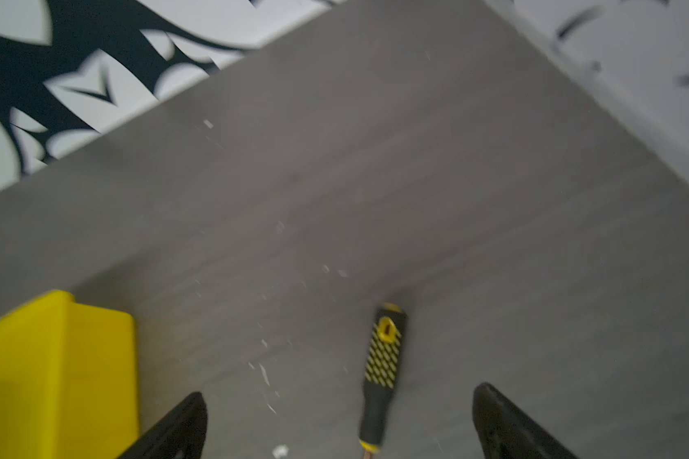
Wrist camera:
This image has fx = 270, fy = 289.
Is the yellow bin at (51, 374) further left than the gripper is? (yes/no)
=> yes
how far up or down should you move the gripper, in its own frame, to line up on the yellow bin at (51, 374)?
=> down by 96 millimetres
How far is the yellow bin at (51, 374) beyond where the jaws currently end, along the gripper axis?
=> 83 millimetres
